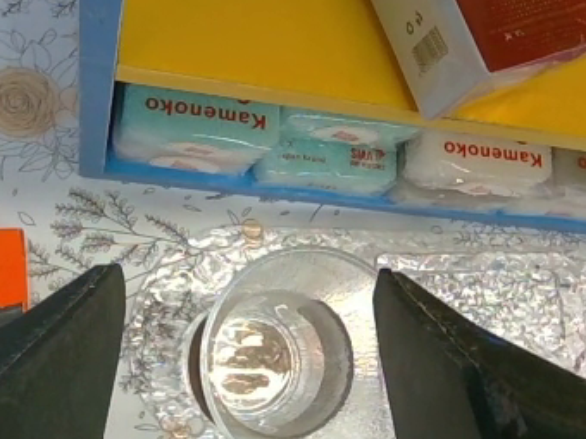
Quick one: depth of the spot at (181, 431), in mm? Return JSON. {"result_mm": 331}
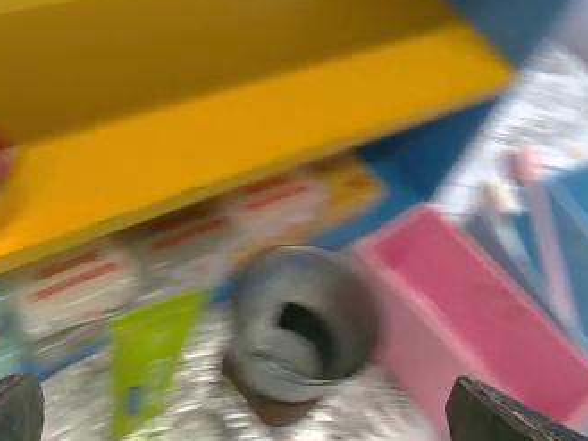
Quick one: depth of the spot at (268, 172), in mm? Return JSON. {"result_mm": 376}
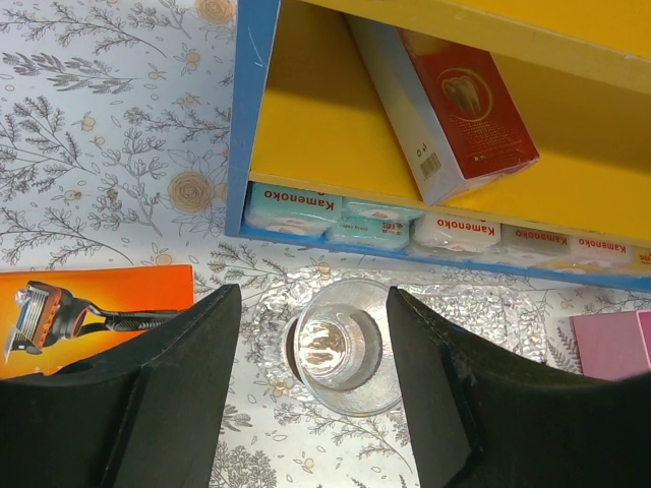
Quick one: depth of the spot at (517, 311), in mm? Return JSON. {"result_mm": 403}
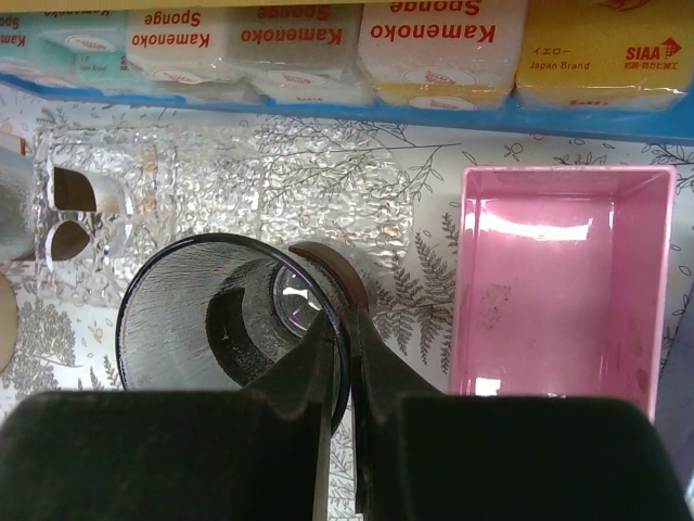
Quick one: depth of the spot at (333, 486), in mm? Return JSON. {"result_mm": 274}
